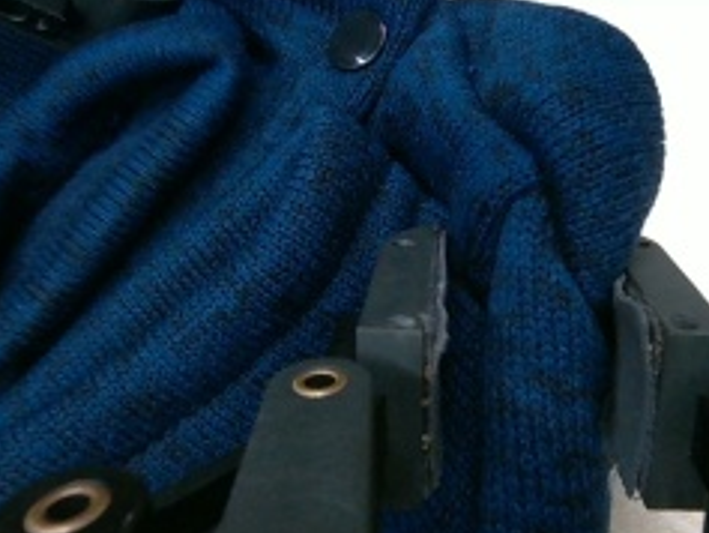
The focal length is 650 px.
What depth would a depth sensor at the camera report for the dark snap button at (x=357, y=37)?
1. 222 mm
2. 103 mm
2. 103 mm
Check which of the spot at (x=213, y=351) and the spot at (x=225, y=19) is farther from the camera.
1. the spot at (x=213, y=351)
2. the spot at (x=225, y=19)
2. the spot at (x=225, y=19)
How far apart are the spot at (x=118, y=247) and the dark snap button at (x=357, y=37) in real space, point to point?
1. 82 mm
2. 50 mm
2. 50 mm
